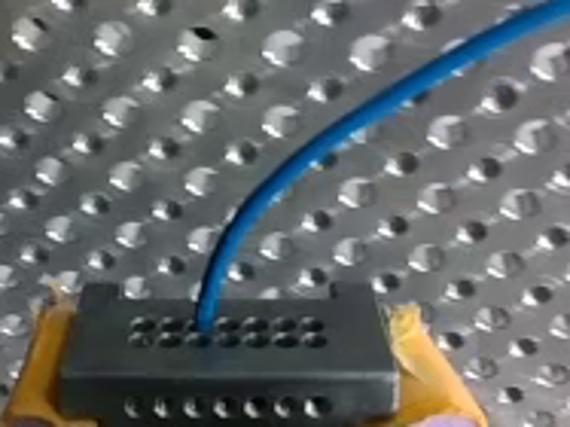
The spot at [50, 425] — depth in cm?
11 cm.
What depth would a depth sensor at the camera report for the spot at [446, 93] in cm?
22 cm.
From where this photo was taken, how far away is the spot at [10, 291] in cm?
27 cm.
distance the spot at [306, 190] and the spot at [446, 93]
[cm]
4 cm.
